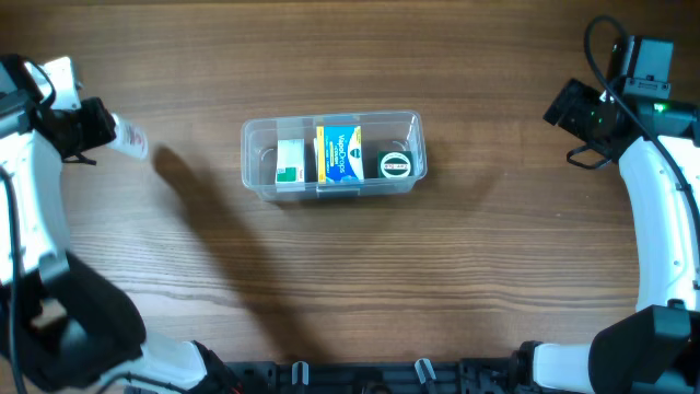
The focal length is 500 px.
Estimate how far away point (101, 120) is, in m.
0.713
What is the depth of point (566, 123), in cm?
69.5
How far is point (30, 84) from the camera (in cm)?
61.8
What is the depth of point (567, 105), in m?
0.710
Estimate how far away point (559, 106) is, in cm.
71.3
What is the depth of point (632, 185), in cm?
50.9
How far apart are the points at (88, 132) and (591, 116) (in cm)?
68.5
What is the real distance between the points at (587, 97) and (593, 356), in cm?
36.0
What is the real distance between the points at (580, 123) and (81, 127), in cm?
68.8
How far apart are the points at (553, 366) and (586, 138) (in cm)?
30.8
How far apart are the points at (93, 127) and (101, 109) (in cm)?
2.8
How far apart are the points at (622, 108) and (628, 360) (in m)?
0.255
